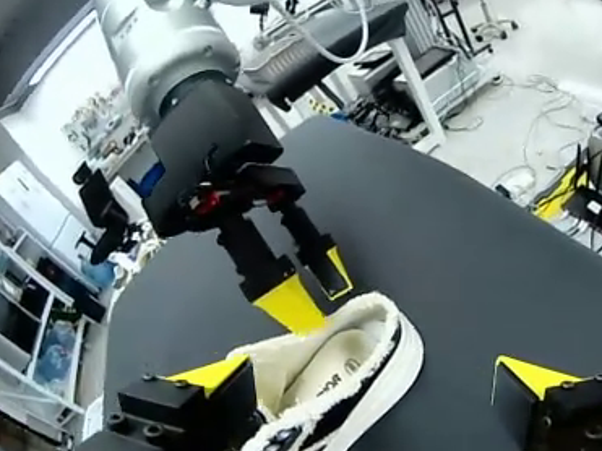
larger camera distance point x=138, y=369 or point x=469, y=416: point x=138, y=369
the shoe seen at x=317, y=414 z-depth: 18 cm
depth difference (point x=498, y=98 farther than point x=511, y=167): 34 cm
point x=593, y=52 observed depth: 137 cm
point x=185, y=315 vs point x=419, y=104 closest: point x=185, y=315
3D distance between the shoe seen at x=317, y=414 and point x=498, y=98: 196 cm
